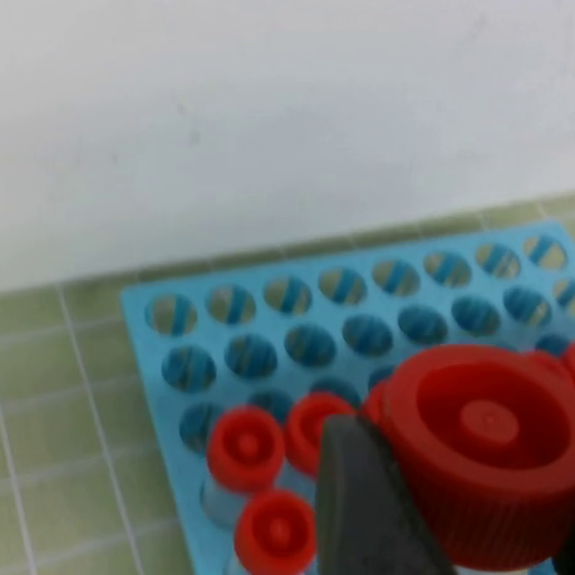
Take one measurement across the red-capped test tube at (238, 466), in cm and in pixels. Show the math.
Physical size ≈ 2.7 cm
Edge pixels: (208, 463), (279, 472)
Size in pixels = √((279 - 208)² + (472 - 463)²) = 72 px
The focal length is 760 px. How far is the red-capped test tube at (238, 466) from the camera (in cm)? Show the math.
Distance from the camera = focal length × physical size / size in pixels = 760 × 2.7 / 72 = 28.5 cm
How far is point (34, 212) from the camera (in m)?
0.40
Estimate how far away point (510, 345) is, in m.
0.40
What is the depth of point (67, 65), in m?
0.34
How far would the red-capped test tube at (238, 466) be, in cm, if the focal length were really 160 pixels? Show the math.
Distance from the camera = focal length × physical size / size in pixels = 160 × 2.7 / 72 = 6.0 cm
